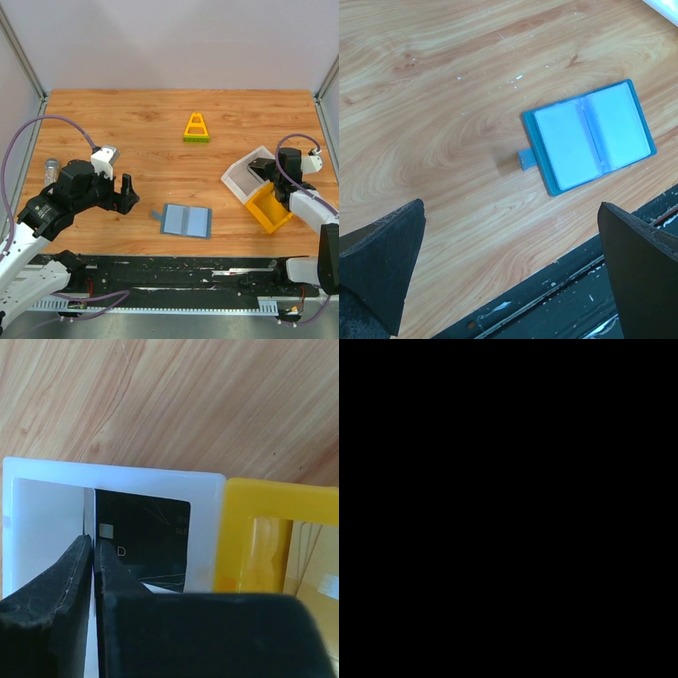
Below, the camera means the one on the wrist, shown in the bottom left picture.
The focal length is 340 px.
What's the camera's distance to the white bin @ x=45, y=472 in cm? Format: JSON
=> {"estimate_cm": 15.2}
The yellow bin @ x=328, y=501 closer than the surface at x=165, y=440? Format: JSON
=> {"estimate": true}
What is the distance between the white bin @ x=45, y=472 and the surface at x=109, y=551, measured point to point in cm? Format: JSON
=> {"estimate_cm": 5.9}
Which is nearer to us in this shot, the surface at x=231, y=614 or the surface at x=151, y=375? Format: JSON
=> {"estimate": "surface at x=231, y=614"}
